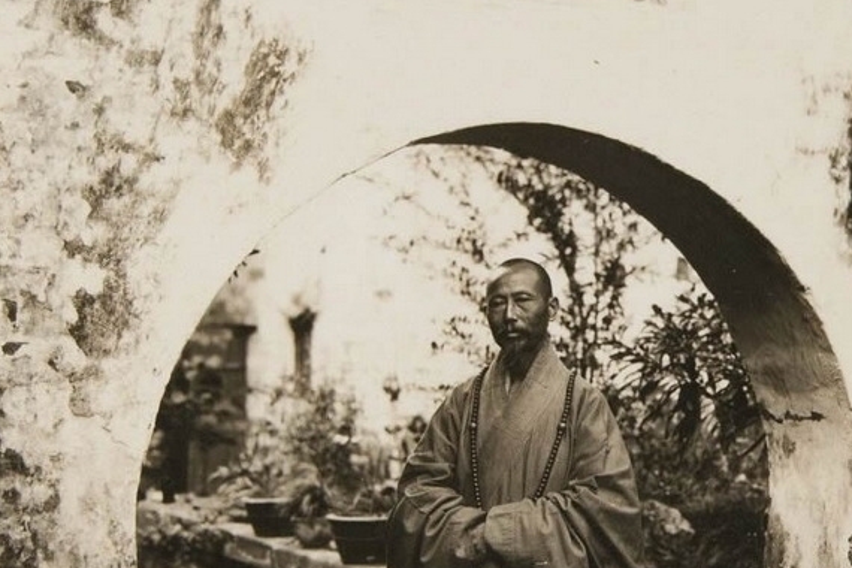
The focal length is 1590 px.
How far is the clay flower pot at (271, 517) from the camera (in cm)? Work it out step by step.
Edge pixels: (245, 512), (292, 512)
True size: about 31.0 cm
Size in the image = 292 - 245 = 47 px
Depth = focal length * true size / size in the image = 1590 * 31.0 / 47 = 1048.7 cm
